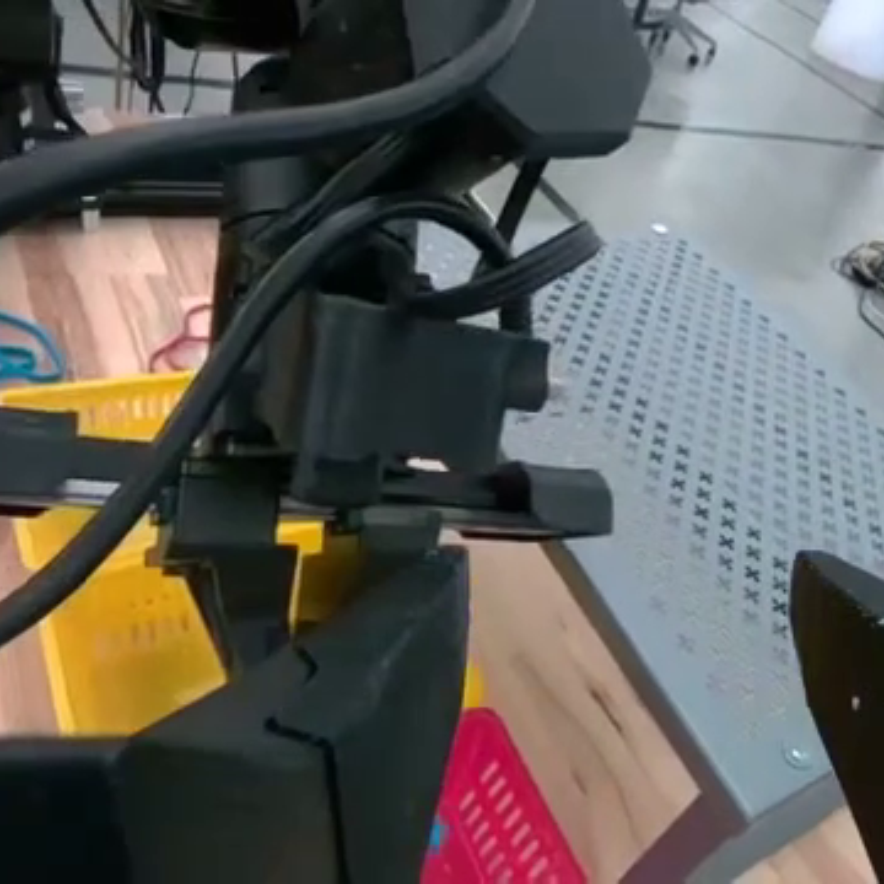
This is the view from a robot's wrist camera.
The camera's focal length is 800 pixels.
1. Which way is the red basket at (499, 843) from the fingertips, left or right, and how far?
Left: 1.4 inches.
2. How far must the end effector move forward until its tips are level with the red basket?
6.0 inches.
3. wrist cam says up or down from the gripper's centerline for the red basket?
Down.
